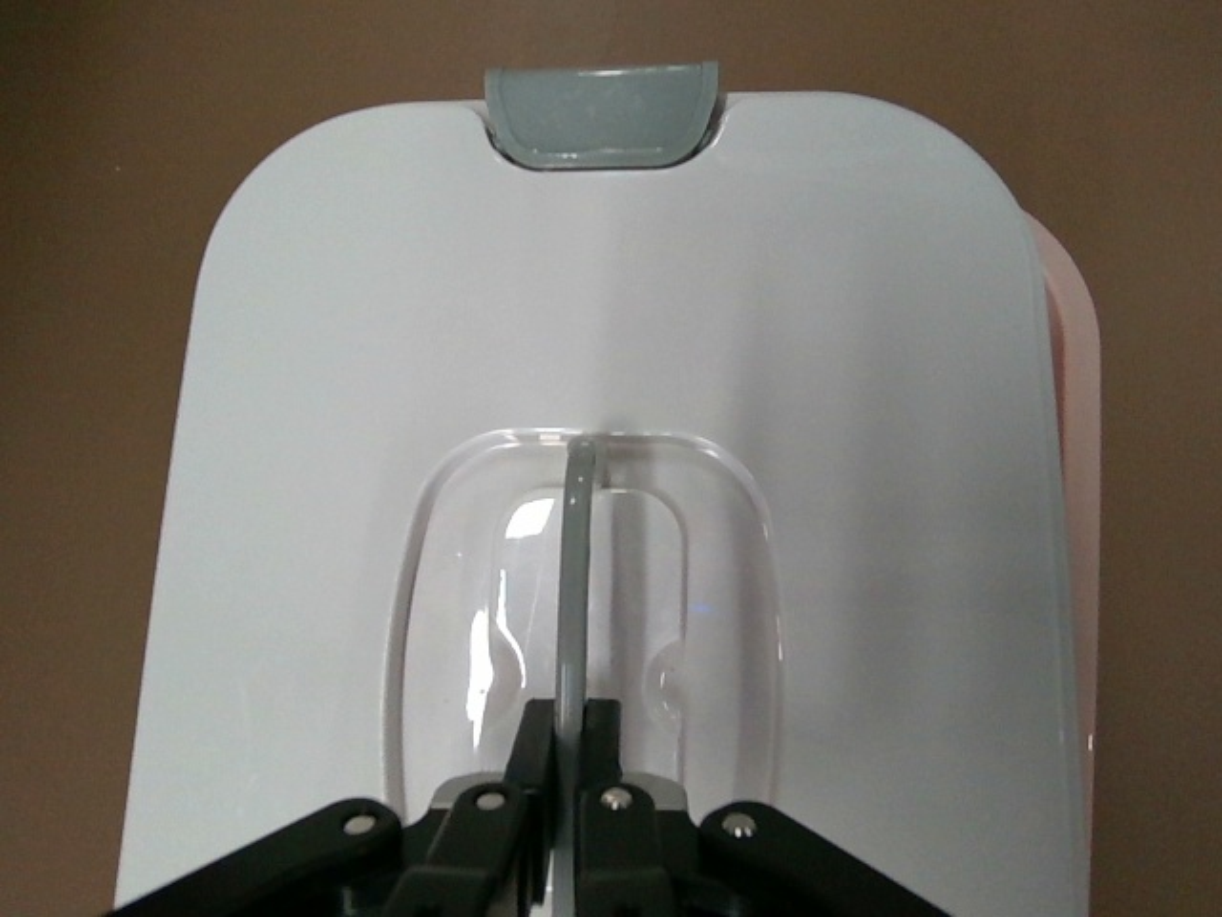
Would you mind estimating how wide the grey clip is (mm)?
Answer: 25 mm wide.
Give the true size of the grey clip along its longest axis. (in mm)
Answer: About 60 mm, I think.
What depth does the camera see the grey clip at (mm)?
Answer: Its depth is about 197 mm.
